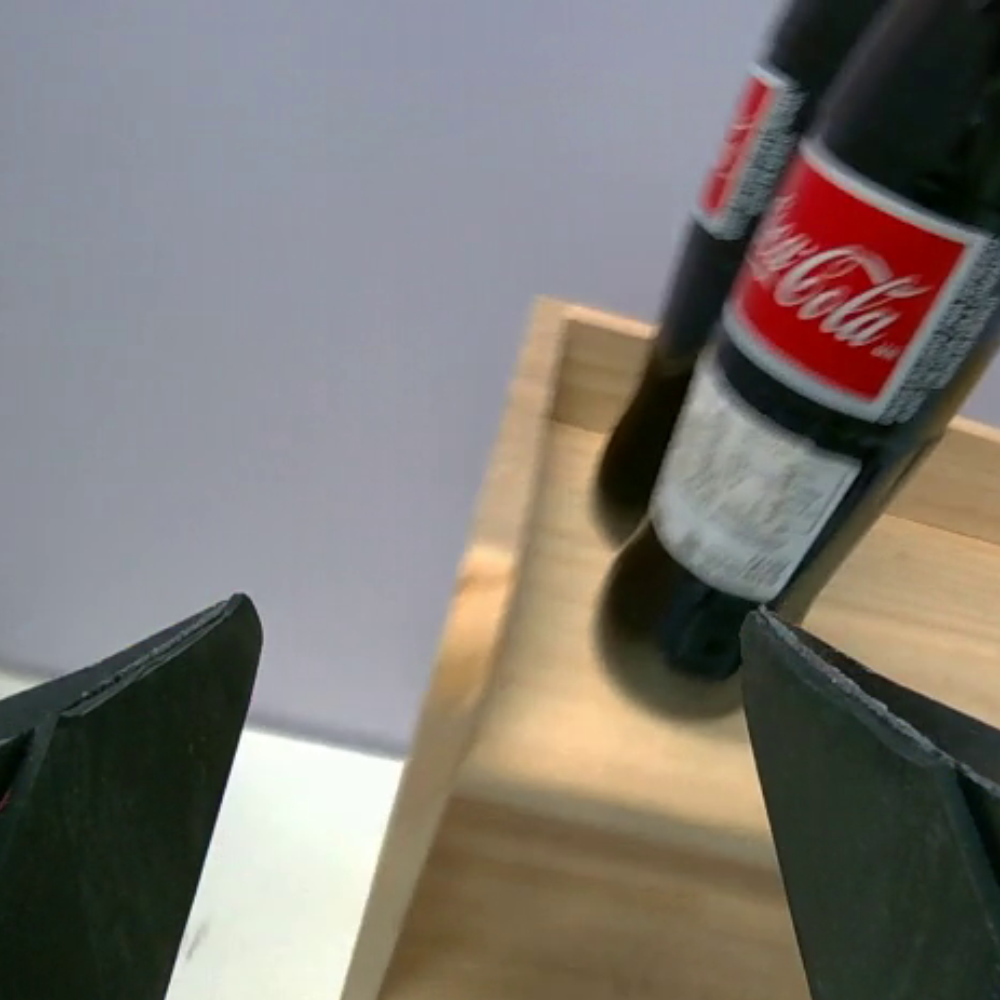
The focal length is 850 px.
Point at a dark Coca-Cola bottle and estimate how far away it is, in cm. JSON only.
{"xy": [953, 160], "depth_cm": 16.4}
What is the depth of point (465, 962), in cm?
41.3
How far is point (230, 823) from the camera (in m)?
0.648
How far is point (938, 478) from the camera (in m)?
0.393
